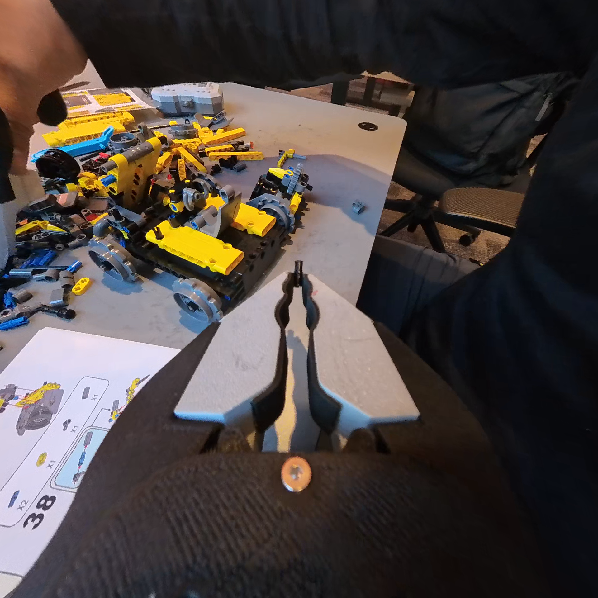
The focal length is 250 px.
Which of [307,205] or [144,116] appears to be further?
[144,116]

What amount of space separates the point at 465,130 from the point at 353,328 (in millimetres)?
931

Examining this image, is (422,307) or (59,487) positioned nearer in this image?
(59,487)

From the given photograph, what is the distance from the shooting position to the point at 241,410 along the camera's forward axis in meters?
0.066

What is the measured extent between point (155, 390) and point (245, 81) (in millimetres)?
280

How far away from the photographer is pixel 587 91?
15.5 cm

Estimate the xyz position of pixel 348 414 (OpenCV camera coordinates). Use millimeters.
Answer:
(13, 31, 66)

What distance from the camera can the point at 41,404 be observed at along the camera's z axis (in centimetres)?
15.1

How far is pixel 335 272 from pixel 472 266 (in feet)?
0.853

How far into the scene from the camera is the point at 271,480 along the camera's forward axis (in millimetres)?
49

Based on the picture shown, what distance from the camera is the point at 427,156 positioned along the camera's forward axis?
2.733ft

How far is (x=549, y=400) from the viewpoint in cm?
15.2

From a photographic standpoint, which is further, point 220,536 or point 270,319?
point 270,319

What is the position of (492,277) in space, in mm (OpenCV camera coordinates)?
(170, -19, 220)

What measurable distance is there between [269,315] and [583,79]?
0.255m

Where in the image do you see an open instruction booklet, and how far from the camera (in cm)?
(64,404), 15.1 cm

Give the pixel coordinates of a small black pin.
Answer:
[297, 269]

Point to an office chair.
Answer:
[479,207]

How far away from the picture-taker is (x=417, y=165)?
87.5 centimetres

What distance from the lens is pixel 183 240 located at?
0.614ft
